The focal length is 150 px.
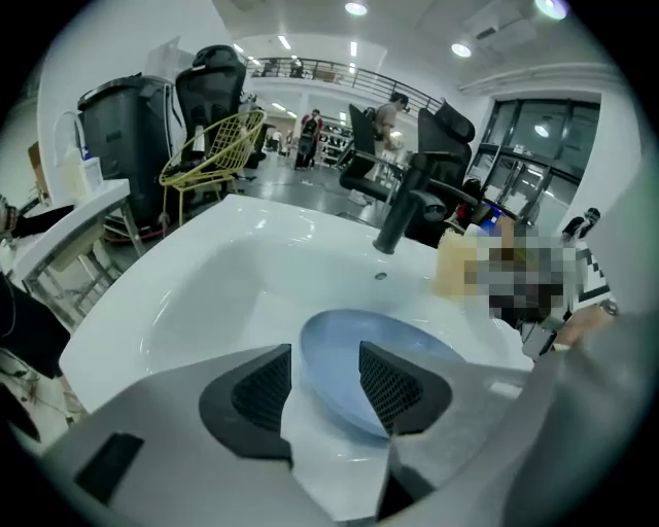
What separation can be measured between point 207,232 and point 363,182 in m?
1.11

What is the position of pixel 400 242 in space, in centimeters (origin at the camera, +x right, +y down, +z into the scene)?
(16.3, -5.1, 32.9)

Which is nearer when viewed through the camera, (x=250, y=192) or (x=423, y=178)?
(x=423, y=178)

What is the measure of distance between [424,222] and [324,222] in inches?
25.15

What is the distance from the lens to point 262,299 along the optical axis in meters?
0.26

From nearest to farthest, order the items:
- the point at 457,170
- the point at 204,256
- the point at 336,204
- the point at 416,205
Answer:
the point at 204,256 → the point at 416,205 → the point at 457,170 → the point at 336,204

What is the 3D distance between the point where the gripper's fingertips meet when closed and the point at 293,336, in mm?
148

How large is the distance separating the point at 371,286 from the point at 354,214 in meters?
1.57

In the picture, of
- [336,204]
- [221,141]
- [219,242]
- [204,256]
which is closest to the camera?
[204,256]

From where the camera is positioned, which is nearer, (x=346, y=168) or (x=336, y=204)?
(x=346, y=168)

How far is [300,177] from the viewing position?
2432 millimetres

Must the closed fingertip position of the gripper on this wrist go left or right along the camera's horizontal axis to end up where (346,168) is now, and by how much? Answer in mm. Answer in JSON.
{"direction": "right", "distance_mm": 124}

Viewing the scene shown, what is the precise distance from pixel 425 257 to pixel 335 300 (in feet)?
0.74

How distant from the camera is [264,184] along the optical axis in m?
1.79

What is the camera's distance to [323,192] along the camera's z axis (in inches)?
79.76

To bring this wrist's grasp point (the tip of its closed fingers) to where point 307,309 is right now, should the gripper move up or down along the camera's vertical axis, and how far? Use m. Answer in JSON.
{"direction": "down", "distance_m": 0.027}

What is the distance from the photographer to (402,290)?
0.28m

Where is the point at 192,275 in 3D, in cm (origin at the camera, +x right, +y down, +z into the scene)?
(-15.5, 1.2, 14.4)

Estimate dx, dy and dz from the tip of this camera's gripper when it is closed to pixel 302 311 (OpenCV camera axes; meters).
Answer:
(-0.053, 0.029, 0.157)

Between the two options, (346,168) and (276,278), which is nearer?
(276,278)

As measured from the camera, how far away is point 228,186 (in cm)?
106.0

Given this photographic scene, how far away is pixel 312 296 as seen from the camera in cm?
27.9

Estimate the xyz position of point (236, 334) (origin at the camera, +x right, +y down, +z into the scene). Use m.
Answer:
(-0.129, 0.097, 0.190)

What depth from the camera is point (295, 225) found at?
270 millimetres

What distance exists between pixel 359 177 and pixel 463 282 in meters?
1.24

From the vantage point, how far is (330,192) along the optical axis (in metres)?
2.10

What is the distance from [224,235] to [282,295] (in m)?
0.14
